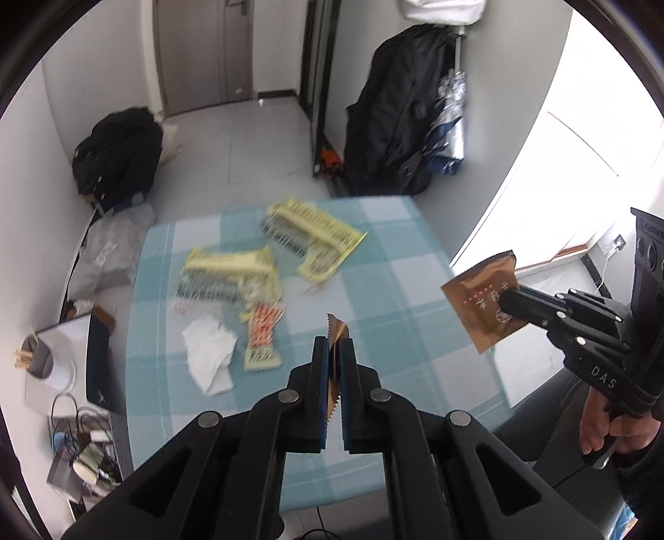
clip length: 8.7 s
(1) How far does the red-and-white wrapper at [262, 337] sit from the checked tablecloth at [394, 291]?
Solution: ~16.8 cm
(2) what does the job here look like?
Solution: picking up wrappers and litter
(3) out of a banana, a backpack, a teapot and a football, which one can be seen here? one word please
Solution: backpack
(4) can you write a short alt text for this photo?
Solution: a wide-angle view of black grippers working over a checked table in a small room.
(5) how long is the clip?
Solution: 8.7 s
